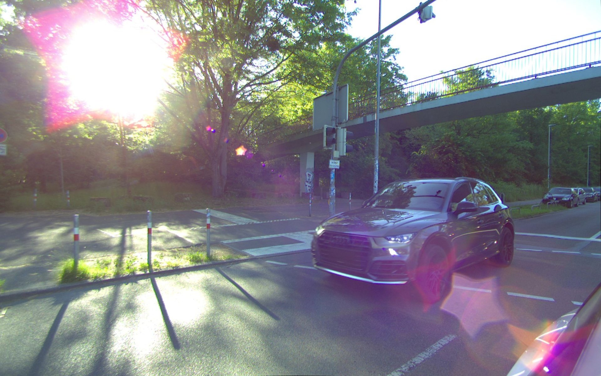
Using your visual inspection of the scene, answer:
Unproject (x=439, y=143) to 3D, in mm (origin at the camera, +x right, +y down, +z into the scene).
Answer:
(10490, -2845, 22772)

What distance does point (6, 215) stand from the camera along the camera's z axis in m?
11.6

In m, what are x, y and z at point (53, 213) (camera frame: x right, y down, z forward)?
(-9.81, 1.12, 12.56)

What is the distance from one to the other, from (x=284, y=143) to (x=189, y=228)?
17.9 m

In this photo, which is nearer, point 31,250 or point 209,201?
point 31,250

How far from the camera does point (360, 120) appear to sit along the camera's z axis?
2022 cm

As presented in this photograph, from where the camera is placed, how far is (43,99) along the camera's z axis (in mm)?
15042

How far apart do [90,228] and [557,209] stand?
24147 mm

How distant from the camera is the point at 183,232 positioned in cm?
877

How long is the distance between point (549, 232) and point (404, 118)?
10370 millimetres

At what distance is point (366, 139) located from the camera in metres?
31.2

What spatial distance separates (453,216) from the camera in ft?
14.6

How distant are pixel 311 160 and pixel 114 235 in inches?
783

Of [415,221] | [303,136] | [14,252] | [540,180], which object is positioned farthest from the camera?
[540,180]

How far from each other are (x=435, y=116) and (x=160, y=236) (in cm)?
1610

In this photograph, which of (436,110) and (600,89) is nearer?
(600,89)

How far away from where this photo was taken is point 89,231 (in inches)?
349

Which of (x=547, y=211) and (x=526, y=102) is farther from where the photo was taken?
(x=547, y=211)

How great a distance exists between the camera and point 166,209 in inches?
559

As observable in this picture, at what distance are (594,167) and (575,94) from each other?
201ft

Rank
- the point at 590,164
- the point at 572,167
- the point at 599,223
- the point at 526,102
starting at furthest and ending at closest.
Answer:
the point at 590,164
the point at 572,167
the point at 526,102
the point at 599,223

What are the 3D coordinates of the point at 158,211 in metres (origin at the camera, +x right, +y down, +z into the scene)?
(-6.00, 1.13, 13.50)

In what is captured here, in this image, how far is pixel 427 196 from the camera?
7020 millimetres
